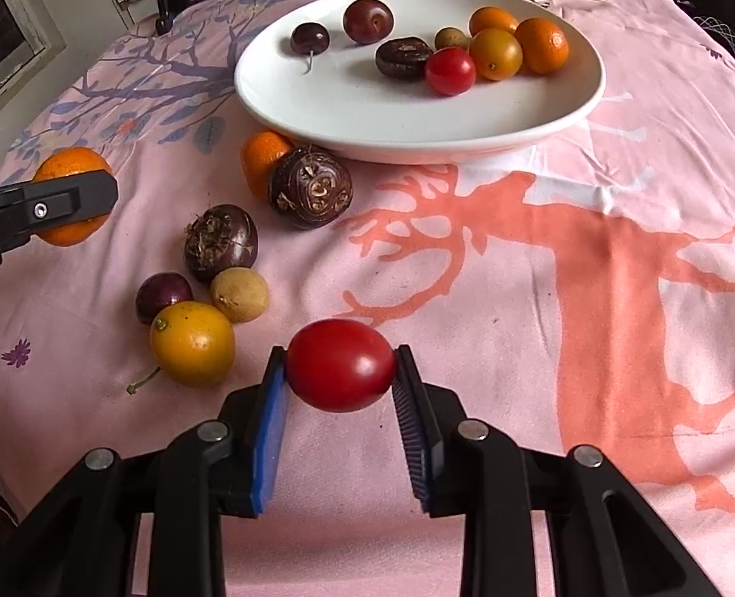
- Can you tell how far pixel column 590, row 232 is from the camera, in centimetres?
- The camera sees pixel column 590, row 232 at a depth of 16.7 centimetres.
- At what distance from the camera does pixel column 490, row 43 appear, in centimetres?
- The range from the camera to pixel column 490, row 43 is 20.0 centimetres.
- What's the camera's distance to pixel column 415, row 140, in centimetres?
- In camera coordinates, pixel column 415, row 140 has a depth of 20.3 centimetres.
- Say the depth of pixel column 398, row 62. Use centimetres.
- Pixel column 398, row 62 has a depth from the camera of 21.9 centimetres.
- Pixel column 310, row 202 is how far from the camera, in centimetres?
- The distance between the camera and pixel column 310, row 202 comes out to 17.4 centimetres.
